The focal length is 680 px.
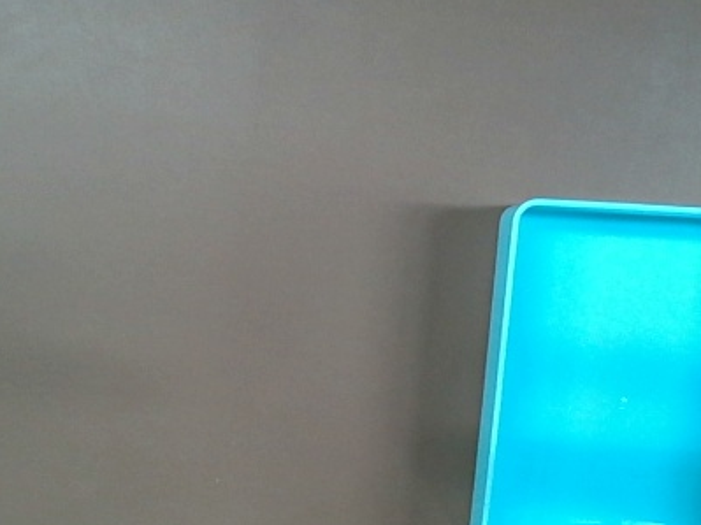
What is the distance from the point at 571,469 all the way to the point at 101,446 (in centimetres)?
38.9

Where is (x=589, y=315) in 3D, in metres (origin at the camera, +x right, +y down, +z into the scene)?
(0.184, 0.041, 0.522)

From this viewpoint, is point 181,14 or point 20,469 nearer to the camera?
point 181,14

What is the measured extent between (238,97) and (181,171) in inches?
2.74

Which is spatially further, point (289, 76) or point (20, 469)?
point (20, 469)

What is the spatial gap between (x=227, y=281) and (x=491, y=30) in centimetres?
26.9

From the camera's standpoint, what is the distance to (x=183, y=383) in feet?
1.787

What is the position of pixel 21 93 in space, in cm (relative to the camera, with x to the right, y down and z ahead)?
(-24.6, -12.6, 52.1)

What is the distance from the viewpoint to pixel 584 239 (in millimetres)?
516

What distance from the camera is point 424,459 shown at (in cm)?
54.4

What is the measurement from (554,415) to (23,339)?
1.416ft

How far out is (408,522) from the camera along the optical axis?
552mm

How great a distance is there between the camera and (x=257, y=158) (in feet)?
1.703

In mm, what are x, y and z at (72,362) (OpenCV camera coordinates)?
(-225, 82, 546)

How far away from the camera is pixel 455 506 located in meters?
0.548

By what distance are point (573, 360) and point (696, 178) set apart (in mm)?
163

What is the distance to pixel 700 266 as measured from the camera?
513mm

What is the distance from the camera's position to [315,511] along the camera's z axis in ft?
1.817

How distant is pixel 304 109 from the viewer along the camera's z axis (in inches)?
20.19

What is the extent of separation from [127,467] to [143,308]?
0.455 ft

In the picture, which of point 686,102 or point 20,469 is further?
point 20,469
